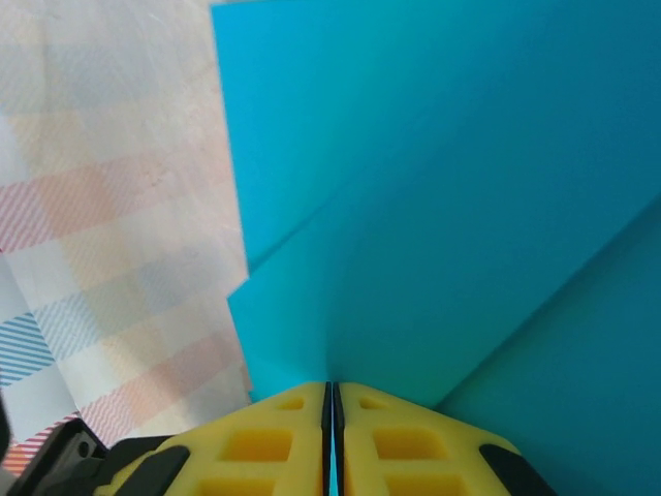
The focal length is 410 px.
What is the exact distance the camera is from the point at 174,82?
0.325ft

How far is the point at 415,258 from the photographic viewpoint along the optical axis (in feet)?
0.220

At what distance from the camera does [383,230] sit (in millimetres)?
70

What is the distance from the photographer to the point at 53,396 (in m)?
0.590

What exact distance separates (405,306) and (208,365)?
0.108 m

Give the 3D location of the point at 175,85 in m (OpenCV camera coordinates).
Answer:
(-0.037, -0.040, 0.099)

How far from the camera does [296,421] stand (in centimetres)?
7.0

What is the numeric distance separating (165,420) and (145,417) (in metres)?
0.050

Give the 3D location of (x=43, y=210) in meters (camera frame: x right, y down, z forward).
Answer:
(-0.178, -0.025, 0.254)

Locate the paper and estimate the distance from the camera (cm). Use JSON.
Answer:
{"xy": [434, 207], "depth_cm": 6.2}

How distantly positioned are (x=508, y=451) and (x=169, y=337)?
0.148 m

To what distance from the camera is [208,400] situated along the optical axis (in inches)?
6.69

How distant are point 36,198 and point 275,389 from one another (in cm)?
23.3

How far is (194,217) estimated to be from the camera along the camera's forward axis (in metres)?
0.118

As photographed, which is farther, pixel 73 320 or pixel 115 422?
pixel 115 422

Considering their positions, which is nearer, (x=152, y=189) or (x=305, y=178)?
(x=305, y=178)

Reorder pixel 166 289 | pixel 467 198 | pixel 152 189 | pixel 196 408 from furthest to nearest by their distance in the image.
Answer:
pixel 196 408 > pixel 166 289 > pixel 152 189 > pixel 467 198

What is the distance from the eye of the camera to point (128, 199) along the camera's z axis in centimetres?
14.8
